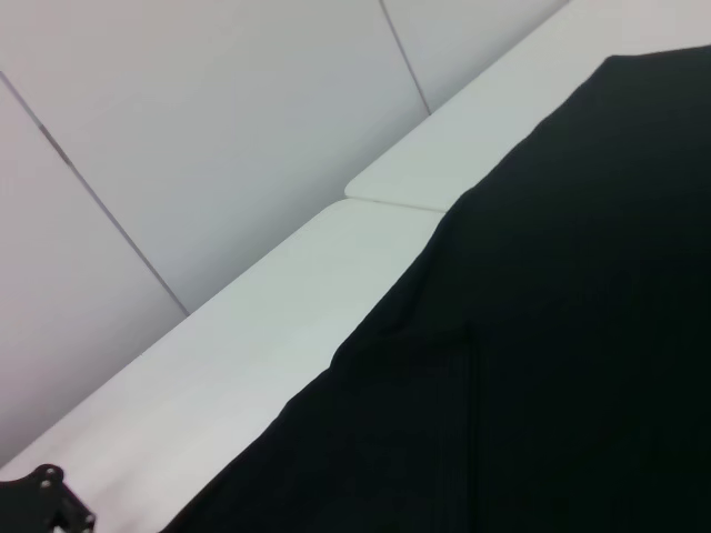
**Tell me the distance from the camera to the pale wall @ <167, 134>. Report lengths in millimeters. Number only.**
711

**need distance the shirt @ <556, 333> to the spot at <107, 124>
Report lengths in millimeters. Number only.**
493

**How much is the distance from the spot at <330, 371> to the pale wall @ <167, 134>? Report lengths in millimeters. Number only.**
353

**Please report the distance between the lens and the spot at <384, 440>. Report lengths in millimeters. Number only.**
415

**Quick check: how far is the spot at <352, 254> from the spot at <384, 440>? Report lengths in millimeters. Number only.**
257

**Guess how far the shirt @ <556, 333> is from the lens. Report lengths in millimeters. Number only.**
418

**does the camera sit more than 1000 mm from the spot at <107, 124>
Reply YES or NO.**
NO

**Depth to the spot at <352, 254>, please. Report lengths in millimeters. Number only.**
641

